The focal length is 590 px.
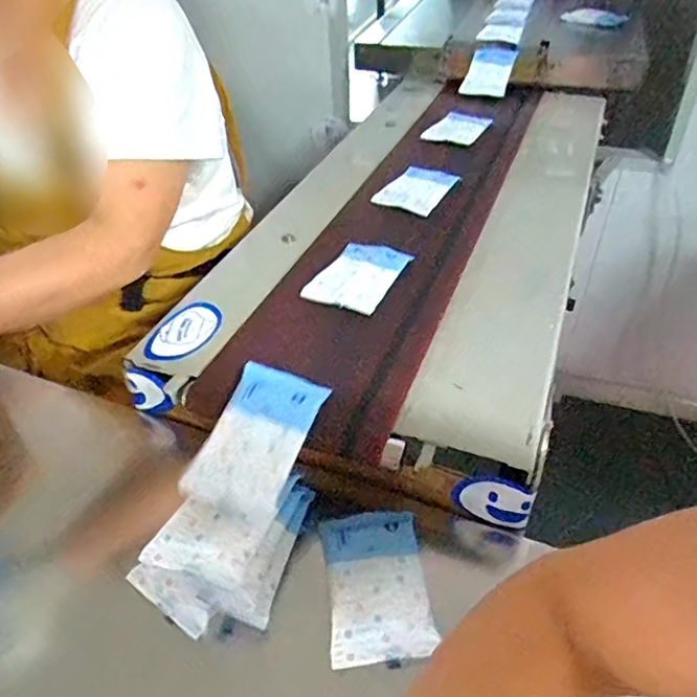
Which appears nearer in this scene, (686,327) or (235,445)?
(235,445)

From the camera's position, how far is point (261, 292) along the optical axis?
68.7cm

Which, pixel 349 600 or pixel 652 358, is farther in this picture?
pixel 652 358

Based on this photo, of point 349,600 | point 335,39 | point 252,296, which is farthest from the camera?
point 335,39

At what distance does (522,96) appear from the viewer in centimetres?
132.5

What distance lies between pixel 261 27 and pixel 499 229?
86.7 cm

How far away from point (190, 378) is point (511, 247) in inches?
20.96

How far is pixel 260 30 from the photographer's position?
138.8 cm

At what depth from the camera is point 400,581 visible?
500 mm

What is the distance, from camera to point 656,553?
0.925 ft

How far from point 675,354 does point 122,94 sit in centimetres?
148.7

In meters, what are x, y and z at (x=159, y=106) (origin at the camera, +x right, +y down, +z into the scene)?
(-0.195, -0.250, 0.614)

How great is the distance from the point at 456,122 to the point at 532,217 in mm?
229

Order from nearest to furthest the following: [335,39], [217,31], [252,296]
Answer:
[252,296]
[335,39]
[217,31]

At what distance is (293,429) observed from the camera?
1.712 ft

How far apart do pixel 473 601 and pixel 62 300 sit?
0.492 m

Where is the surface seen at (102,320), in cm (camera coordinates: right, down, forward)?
(-32.6, -3.7, 78.7)

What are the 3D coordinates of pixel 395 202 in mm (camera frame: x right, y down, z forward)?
(65, -204, 829)

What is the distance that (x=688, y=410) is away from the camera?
1.693 meters

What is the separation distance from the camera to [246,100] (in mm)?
1530

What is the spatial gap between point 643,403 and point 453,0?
4.303ft

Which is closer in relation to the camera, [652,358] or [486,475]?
[486,475]

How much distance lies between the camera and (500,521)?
549mm
